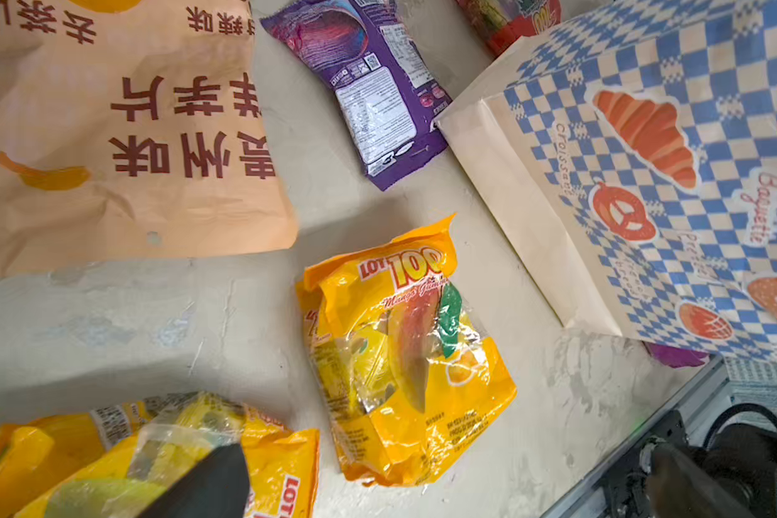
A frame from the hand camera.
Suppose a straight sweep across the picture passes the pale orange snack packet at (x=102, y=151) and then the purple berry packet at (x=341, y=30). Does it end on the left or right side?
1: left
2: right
2
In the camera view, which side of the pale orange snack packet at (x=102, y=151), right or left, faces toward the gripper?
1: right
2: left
1
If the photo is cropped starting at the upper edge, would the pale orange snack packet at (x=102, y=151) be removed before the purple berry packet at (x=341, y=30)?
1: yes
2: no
2
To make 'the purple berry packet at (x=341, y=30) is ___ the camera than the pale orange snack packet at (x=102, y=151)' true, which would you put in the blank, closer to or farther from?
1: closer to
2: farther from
2
